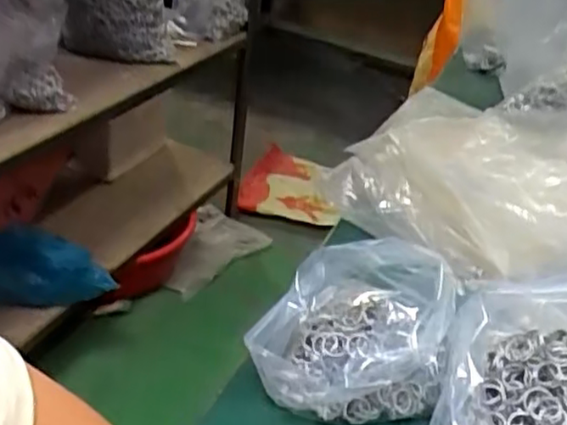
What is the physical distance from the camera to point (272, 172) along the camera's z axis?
2006 millimetres

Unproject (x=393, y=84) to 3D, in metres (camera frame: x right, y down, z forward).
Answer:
(0.356, -0.415, 2.189)

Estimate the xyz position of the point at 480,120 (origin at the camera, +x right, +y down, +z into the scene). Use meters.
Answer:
(0.283, -0.132, 0.969)

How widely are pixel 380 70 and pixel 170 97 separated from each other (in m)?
0.698

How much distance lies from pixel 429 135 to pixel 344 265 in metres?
0.475

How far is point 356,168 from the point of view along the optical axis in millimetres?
749

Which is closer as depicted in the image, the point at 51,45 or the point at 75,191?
the point at 51,45

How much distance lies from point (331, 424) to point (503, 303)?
0.524 feet

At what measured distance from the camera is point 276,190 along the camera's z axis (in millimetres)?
1978

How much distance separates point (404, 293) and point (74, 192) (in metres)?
1.117

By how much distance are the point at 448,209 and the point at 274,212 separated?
1.199 metres

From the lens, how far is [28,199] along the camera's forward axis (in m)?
1.431

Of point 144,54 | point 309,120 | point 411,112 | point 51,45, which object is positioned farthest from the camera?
point 309,120

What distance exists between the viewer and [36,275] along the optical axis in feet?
3.972

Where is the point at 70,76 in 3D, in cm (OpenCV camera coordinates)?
(-36.1, -23.0, 114.2)

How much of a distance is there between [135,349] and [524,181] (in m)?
0.954

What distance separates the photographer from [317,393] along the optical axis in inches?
19.09

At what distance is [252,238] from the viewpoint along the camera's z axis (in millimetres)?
1852

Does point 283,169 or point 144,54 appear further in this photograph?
point 283,169

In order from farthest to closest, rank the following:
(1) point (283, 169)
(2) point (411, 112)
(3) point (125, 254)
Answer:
(1) point (283, 169) > (3) point (125, 254) > (2) point (411, 112)

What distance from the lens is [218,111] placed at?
2.034 metres

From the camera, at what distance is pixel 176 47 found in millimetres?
1324

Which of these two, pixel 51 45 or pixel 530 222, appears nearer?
pixel 530 222
